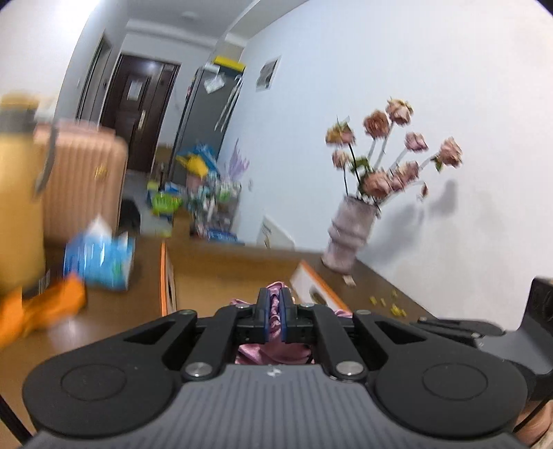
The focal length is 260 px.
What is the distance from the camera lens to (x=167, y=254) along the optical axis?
47.1 centimetres

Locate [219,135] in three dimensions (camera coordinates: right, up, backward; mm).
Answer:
(-684, 1161, -2956)

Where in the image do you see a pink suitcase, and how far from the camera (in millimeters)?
[86, 187], 416 millimeters

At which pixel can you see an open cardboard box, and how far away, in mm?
[234,273], 560 mm

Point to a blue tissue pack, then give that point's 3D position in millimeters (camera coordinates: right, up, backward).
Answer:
(100,259), at (-314, -52, -383)

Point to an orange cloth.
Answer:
(41, 307)

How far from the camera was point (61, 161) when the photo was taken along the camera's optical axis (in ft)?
1.203

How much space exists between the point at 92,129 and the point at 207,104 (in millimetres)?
2639

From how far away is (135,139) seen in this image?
391.5 cm

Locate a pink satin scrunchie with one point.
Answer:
(272, 354)

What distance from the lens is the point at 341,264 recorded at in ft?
2.728

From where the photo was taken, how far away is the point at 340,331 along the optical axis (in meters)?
0.082

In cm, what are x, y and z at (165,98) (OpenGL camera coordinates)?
(-196.2, 233.1, -385.3)

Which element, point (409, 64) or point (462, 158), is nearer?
point (462, 158)

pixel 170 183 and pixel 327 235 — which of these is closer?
pixel 327 235

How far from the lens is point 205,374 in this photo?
0.056 meters

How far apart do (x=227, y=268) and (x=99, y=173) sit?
342mm

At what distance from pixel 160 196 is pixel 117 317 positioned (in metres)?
2.633

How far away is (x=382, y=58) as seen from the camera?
0.981m

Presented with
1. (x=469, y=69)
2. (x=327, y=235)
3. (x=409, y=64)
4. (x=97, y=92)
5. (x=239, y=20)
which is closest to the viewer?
(x=469, y=69)

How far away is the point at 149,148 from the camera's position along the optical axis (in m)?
4.104

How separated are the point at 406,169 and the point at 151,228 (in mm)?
2396
